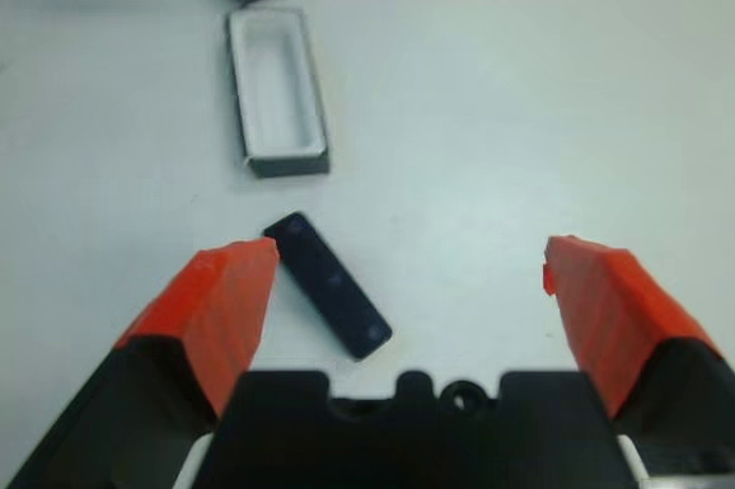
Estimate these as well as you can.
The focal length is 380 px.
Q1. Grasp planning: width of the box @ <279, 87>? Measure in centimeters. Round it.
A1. 4 cm

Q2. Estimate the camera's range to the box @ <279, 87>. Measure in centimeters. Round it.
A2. 22 cm

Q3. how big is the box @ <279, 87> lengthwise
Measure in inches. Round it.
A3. 4 in

